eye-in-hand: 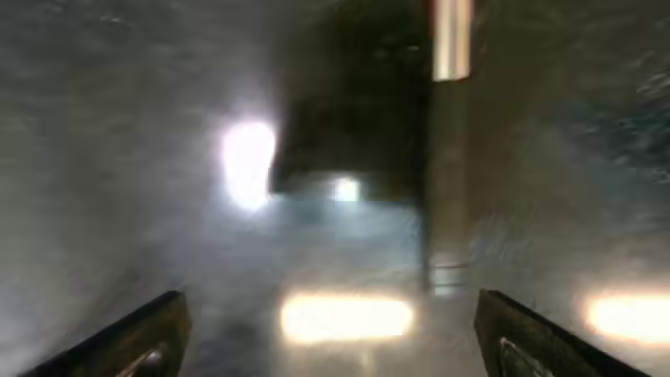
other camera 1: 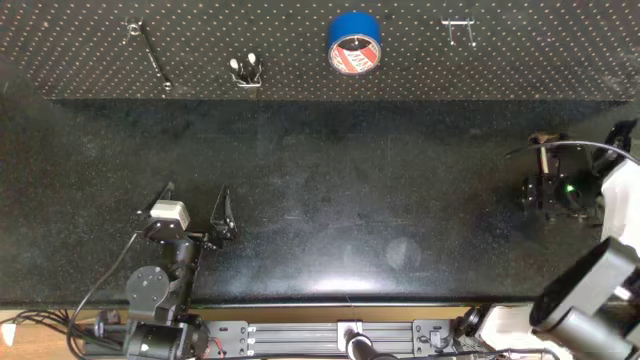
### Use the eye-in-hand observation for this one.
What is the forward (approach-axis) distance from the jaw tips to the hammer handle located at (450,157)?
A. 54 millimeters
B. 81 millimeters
B. 81 millimeters

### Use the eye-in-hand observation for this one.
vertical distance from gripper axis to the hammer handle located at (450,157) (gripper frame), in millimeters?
10 millimeters up

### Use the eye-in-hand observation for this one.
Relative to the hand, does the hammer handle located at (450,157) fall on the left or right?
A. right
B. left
A. right

